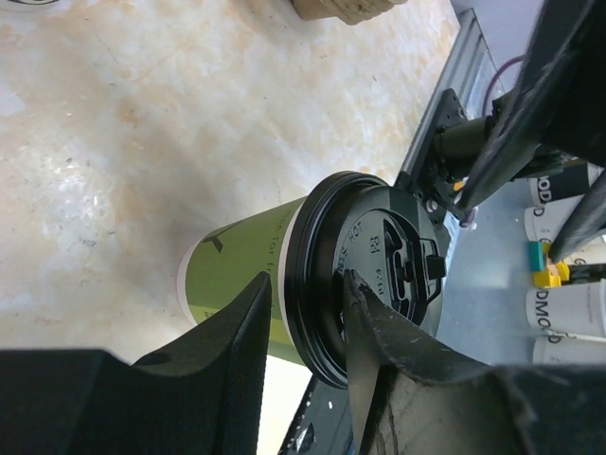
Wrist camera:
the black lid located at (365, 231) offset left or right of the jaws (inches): 0.9 right
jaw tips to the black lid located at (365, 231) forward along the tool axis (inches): 0.8
